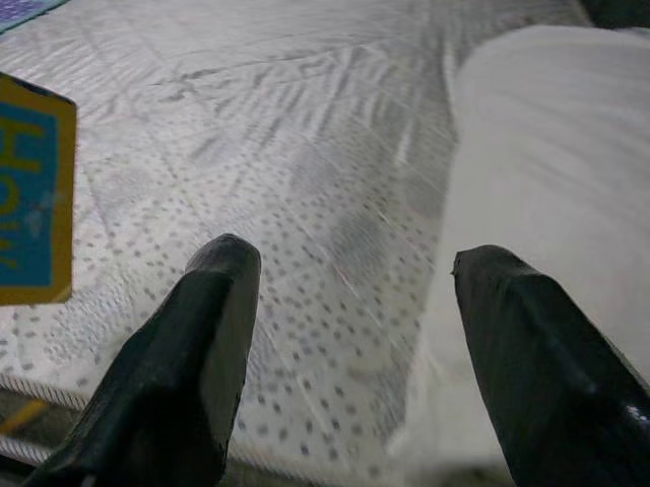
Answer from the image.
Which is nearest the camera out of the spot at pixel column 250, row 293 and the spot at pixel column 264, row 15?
Pretty sure it's the spot at pixel column 250, row 293.

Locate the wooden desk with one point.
I can't find the wooden desk in this picture.

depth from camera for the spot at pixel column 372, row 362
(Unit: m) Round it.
The depth is 0.36 m.

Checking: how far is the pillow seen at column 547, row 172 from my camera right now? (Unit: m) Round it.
It's about 0.33 m away.

